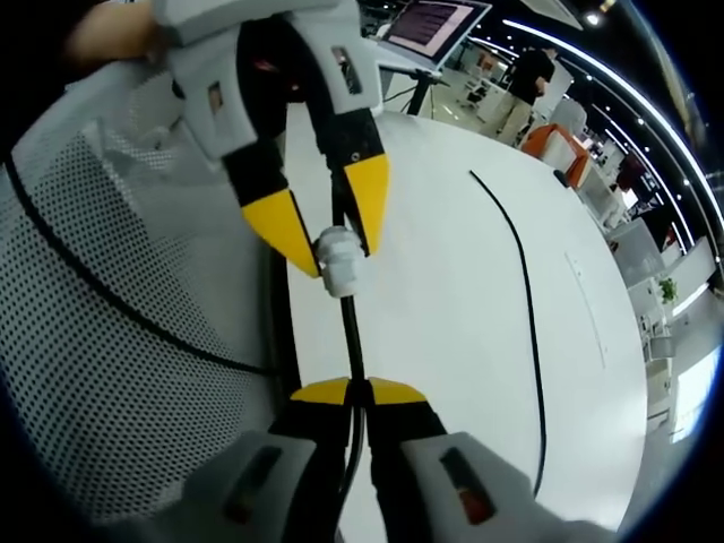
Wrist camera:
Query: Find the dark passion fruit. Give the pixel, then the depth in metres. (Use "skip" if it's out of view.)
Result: skip
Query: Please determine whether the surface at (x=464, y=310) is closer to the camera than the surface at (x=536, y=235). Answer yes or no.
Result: yes
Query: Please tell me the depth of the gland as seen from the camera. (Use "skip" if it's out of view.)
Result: It's about 0.105 m away.
